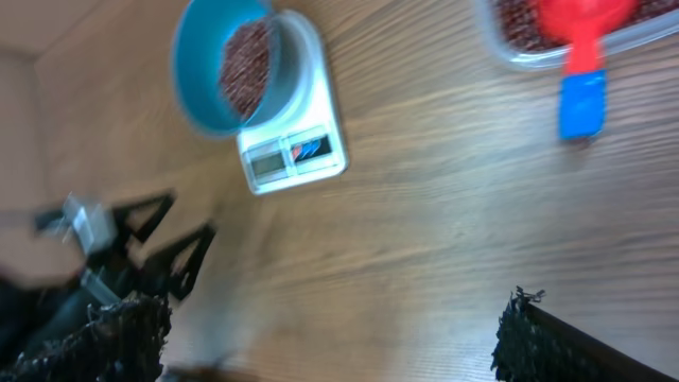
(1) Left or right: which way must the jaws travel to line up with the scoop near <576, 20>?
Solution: Right
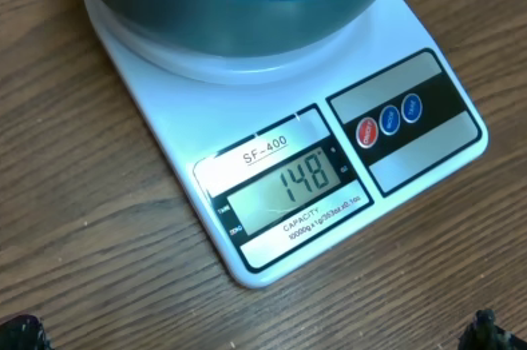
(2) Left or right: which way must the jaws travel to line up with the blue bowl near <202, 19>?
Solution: Left
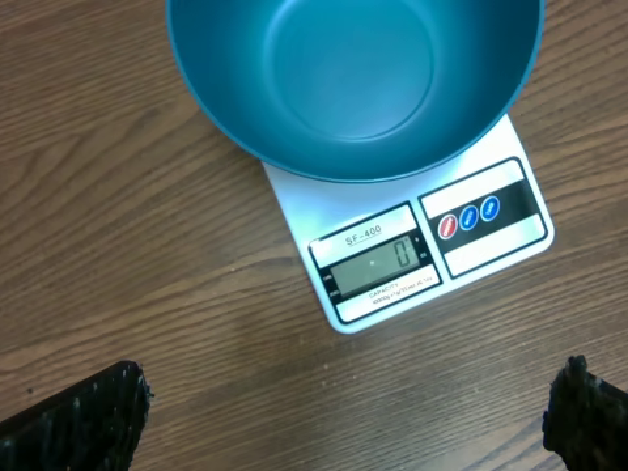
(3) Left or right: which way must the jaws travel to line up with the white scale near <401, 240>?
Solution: Right
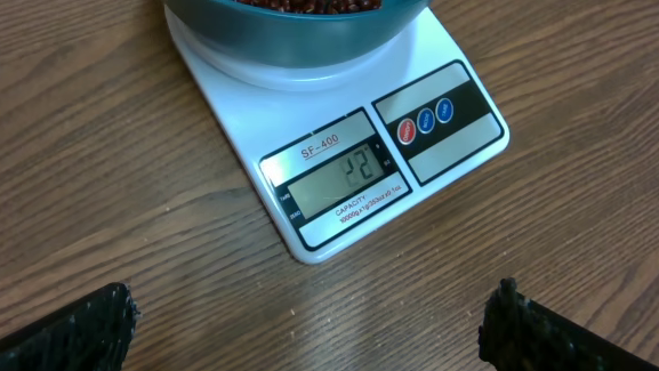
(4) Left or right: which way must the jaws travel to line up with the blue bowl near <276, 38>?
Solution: Left
